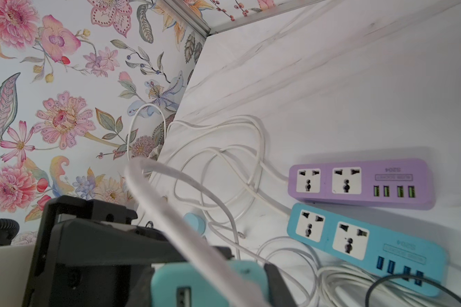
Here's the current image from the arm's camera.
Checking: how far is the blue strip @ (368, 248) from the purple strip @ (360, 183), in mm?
Just about 71 millimetres.
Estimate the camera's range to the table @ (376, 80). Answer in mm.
That's 344 millimetres.
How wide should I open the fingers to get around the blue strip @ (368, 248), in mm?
That'd be about 48 millimetres.
